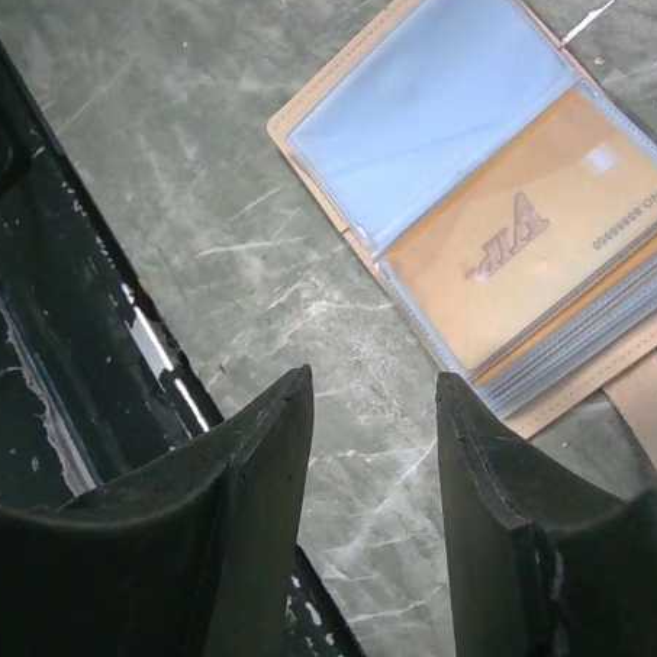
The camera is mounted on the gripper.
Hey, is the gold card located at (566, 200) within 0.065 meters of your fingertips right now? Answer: Nope
